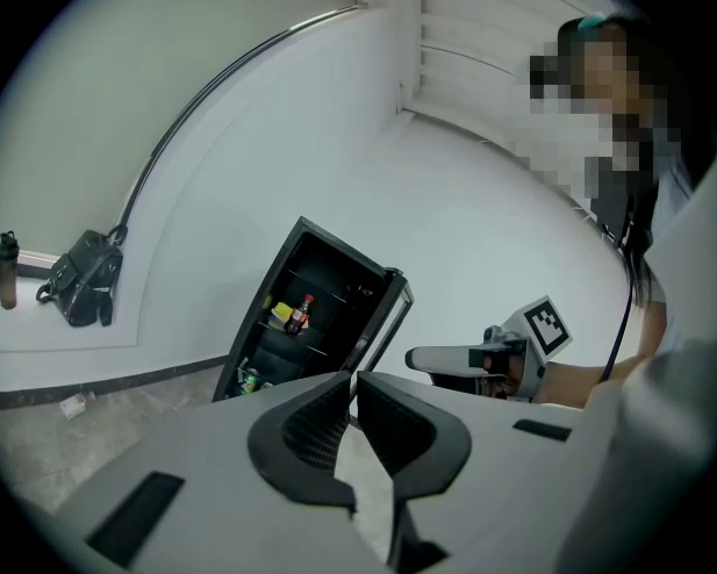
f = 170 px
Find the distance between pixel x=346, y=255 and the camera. Approximately 56.4 cm
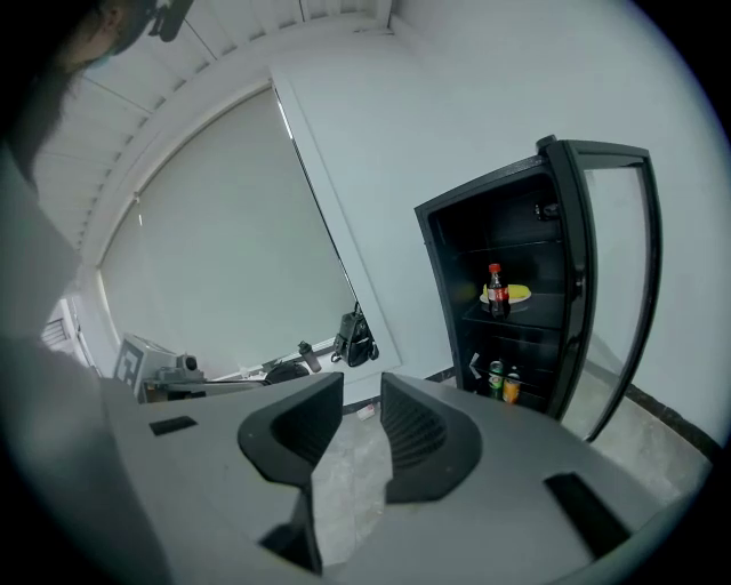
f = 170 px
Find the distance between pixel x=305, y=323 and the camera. Approximately 116.6 cm
